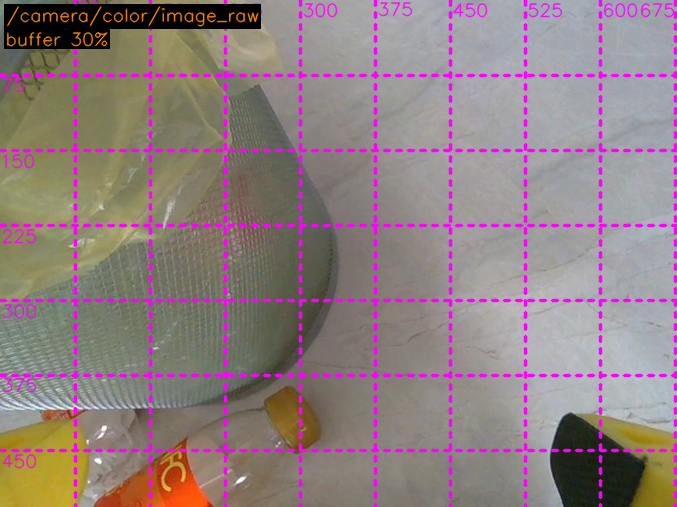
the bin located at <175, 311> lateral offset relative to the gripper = 5.8 cm left
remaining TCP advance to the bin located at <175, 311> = 9.7 cm
